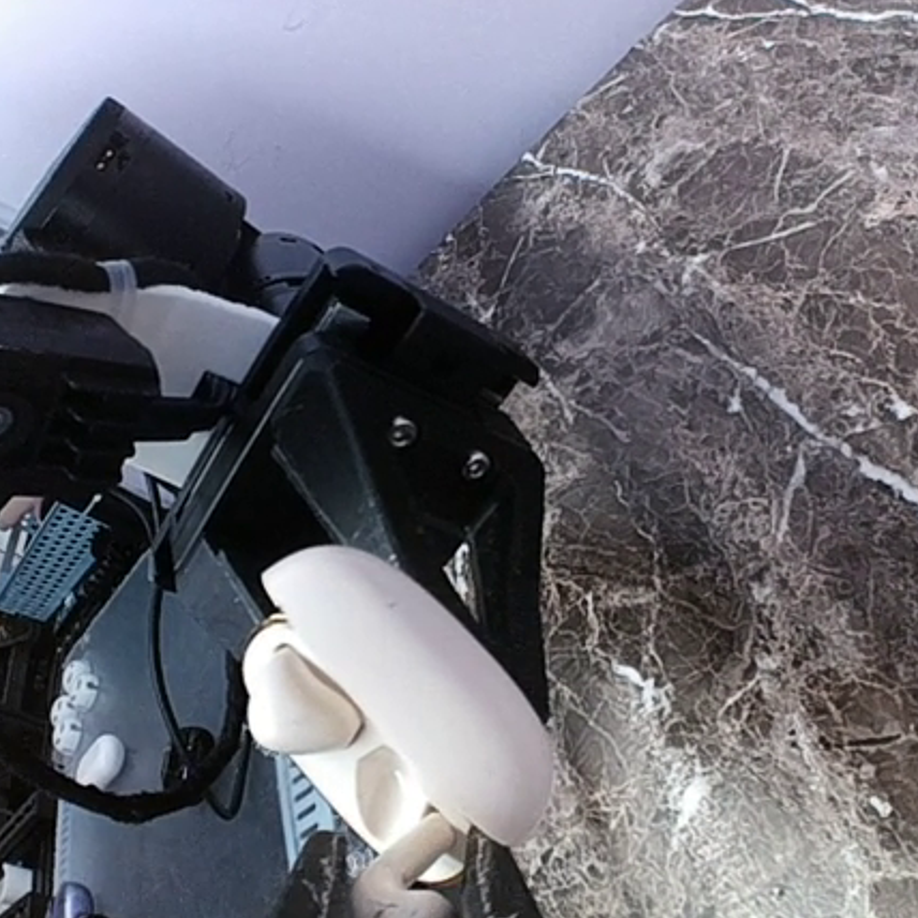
Q: Quick one: depth of the white earbud at (425, 916) (cm)? Roughly is fine. Answer in JSON.
A: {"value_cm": 7}
